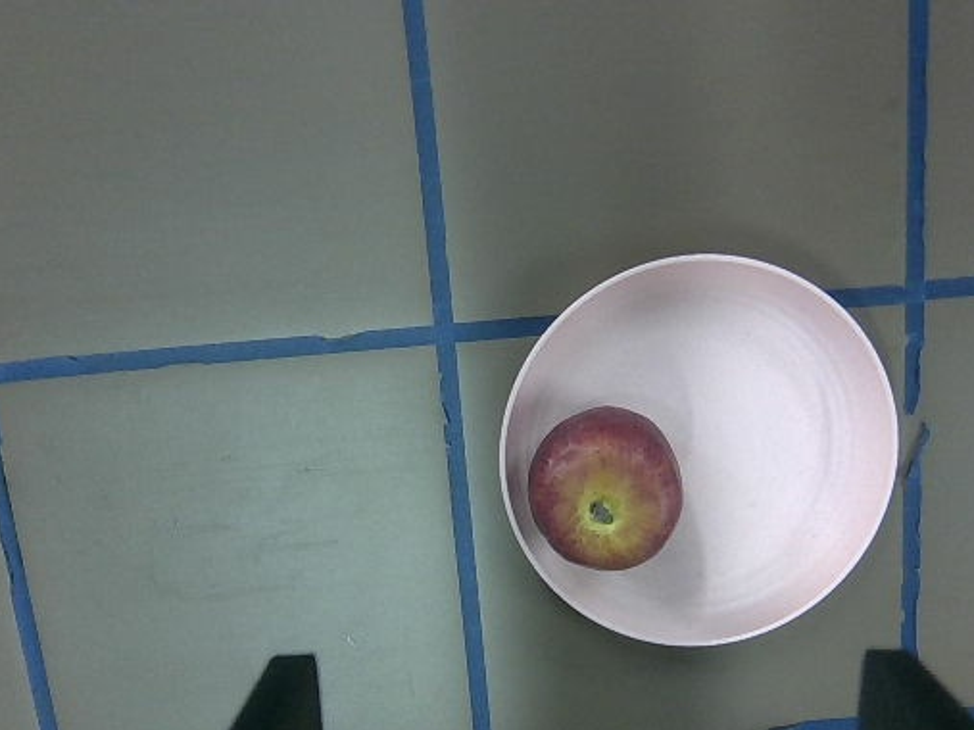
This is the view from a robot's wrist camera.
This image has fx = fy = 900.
With a close-up lens at one fixed working distance, which of the apple or the bowl @ 765,389 would take less scanning to image completely?

the apple

Along a one-metre shelf, which could you line up more of, end to end: the apple or the bowl @ 765,389?

the apple

